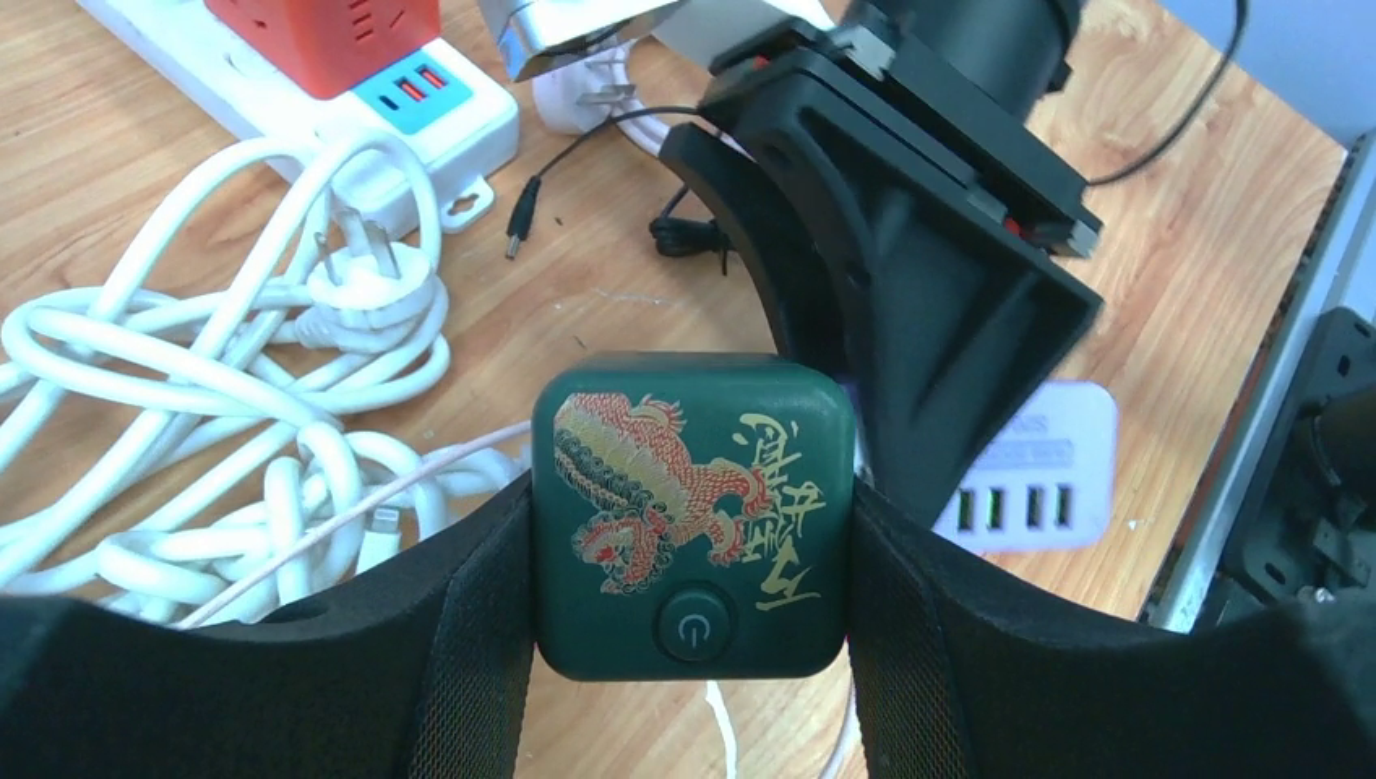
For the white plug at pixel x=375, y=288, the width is three centimetres.
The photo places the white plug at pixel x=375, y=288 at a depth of twenty-one centimetres.
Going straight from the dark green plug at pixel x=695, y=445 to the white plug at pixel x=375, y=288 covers fourteen centimetres.
